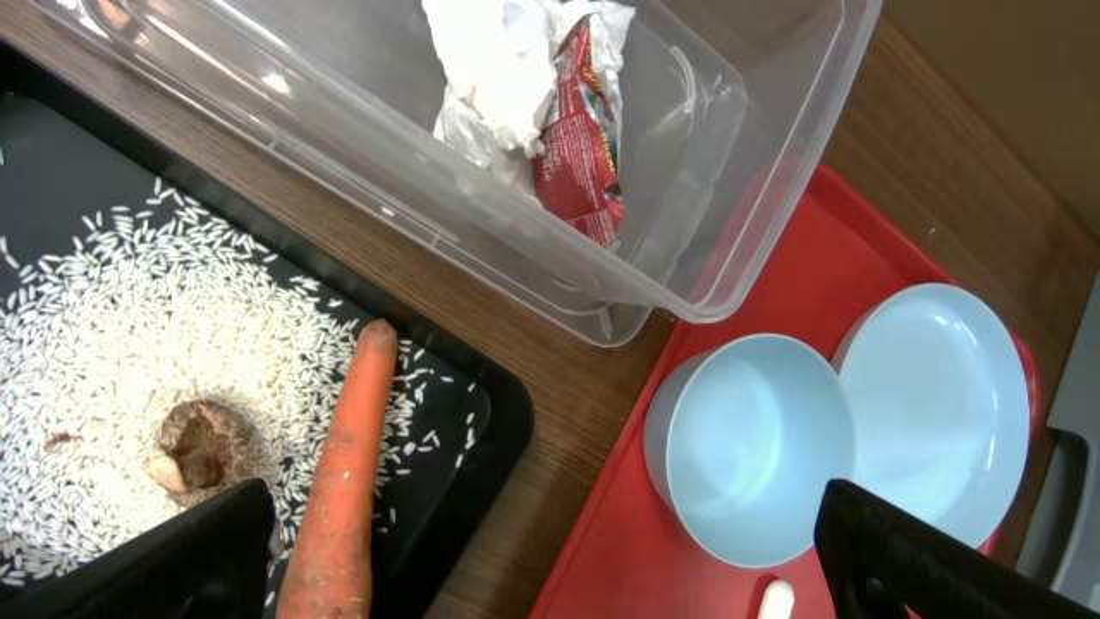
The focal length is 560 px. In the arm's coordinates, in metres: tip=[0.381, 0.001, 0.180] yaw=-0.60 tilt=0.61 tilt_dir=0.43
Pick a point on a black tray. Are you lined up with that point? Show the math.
Black tray: at (81, 160)
Where the gripper would land if lowered straight down: (417, 401)
Error right in the picture ≈ -0.140 m
Error up in the picture ≈ 0.103 m
Picture right, in the arm's axes = (cos(yaw), sin(yaw)) = (cos(-0.60), sin(-0.60)) = (0.825, -0.565)
Picture up, in the arm's axes = (-sin(yaw), cos(yaw)) = (0.565, 0.825)
Move = error right * picture right + error up * picture up = -0.140 * (0.825, -0.565) + 0.103 * (0.565, 0.825) = (-0.057, 0.164) m
New position = tip + move = (0.381, 0.001) + (-0.057, 0.164) = (0.324, 0.165) m
Distance to move = sqrt((-0.057)^2 + 0.164^2) = 0.174 m
Lined up (within 0.02 m)? 0.174 >= 0.02, so no
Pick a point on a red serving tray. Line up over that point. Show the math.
Red serving tray: at (636, 573)
Where the gripper would land if lowered straight down: (417, 401)
Error right in the picture ≈ 0.122 m
Error up in the picture ≈ -0.100 m
Picture right, in the arm's axes = (cos(yaw), sin(yaw)) = (cos(-0.60), sin(-0.60)) = (0.825, -0.565)
Picture up, in the arm's axes = (-sin(yaw), cos(yaw)) = (0.565, 0.825)
Move = error right * picture right + error up * picture up = 0.122 * (0.825, -0.565) + (-0.100) * (0.565, 0.825) = (0.044, -0.151) m
New position = tip + move = (0.381, 0.001) + (0.044, -0.151) = (0.425, -0.150) m
Distance to move = sqrt(0.044^2 + (-0.151)^2) = 0.157 m
Lined up to begin with (within 0.02 m)? 0.157 >= 0.02, so no
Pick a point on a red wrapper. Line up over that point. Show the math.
Red wrapper: at (578, 189)
Where the gripper would land if lowered straight down: (417, 401)
Error right in the picture ≈ 0.063 m
Error up in the picture ≈ 0.098 m
Picture right, in the arm's axes = (cos(yaw), sin(yaw)) = (cos(-0.60), sin(-0.60)) = (0.825, -0.565)
Picture up, in the arm's axes = (-sin(yaw), cos(yaw)) = (0.565, 0.825)
Move = error right * picture right + error up * picture up = 0.063 * (0.825, -0.565) + 0.098 * (0.565, 0.825) = (0.107, 0.045) m
New position = tip + move = (0.381, 0.001) + (0.107, 0.045) = (0.488, 0.046) m
Distance to move = sqrt(0.107^2 + 0.045^2) = 0.116 m
Lined up to begin with (within 0.02 m)? 0.116 >= 0.02, so no
